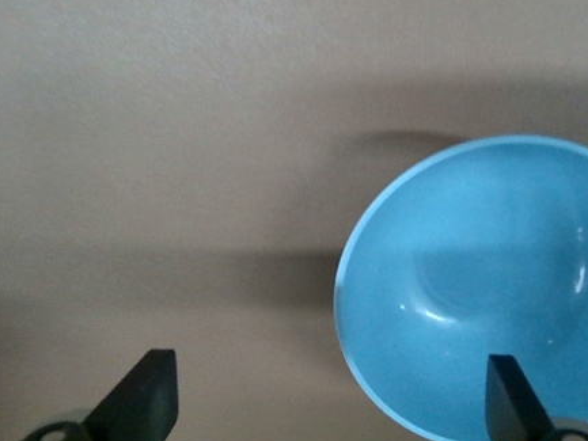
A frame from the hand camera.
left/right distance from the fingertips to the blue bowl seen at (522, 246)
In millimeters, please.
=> right: 86 mm
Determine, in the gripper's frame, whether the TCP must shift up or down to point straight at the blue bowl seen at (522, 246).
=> up
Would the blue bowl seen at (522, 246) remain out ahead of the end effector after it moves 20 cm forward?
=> no
